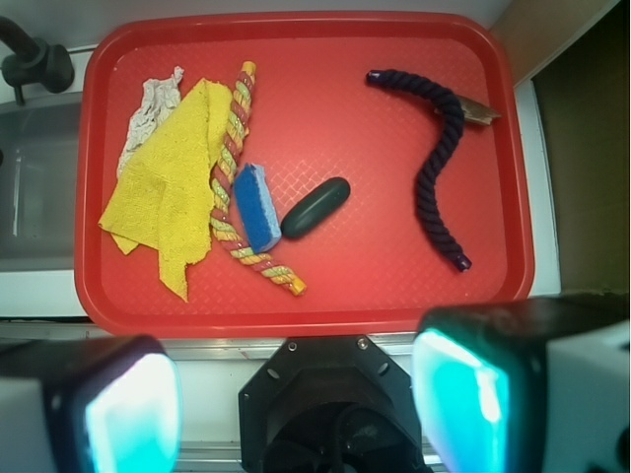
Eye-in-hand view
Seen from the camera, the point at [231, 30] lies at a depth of 12.0 inches.
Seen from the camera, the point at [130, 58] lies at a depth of 12.2 inches.
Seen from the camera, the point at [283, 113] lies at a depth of 12.1 inches.
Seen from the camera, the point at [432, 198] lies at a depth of 11.5 inches.
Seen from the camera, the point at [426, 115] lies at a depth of 12.2 inches.
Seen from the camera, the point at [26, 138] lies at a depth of 12.1 inches.
